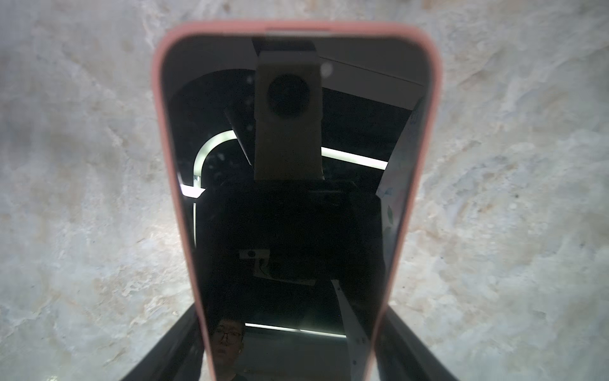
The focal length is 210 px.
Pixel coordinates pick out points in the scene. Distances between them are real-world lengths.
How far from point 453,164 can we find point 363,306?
14.3 cm

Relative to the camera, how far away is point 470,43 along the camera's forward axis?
14.6 cm

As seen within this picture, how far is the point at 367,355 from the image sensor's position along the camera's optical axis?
88mm

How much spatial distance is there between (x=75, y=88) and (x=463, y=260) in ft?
1.067

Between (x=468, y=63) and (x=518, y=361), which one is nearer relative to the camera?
(x=468, y=63)

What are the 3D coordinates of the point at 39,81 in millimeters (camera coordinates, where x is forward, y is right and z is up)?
(147, -172, 72)

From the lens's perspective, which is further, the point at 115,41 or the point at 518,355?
the point at 518,355

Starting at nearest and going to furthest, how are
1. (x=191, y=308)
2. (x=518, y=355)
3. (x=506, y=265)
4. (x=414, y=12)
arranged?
(x=191, y=308), (x=414, y=12), (x=506, y=265), (x=518, y=355)

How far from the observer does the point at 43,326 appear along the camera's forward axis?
0.631 feet

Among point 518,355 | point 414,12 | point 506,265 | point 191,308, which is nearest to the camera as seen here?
point 191,308

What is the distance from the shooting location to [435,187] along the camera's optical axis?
0.168m

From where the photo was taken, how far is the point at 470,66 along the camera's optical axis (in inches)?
5.87

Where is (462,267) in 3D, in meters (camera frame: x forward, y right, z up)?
(0.185, 0.151, -0.062)

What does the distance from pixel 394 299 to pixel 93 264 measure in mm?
261

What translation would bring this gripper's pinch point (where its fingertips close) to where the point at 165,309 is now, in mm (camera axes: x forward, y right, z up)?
(96, -108, -48)

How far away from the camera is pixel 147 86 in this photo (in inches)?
5.87

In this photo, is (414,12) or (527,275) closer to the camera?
(414,12)

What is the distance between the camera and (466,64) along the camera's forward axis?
0.149 metres

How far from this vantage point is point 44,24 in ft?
0.459

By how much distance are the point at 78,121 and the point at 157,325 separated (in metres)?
0.169

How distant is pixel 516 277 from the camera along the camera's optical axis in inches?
7.40

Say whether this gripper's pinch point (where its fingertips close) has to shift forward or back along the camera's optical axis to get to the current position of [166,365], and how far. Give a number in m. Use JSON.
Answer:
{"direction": "back", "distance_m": 0.033}

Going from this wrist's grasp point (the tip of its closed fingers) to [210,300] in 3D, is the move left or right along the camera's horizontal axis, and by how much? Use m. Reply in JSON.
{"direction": "left", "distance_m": 0.028}

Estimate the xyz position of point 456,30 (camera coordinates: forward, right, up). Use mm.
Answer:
(144, 114, 102)

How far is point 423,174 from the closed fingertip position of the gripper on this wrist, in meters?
0.143

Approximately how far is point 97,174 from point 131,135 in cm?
4.0

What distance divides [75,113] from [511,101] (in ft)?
1.032
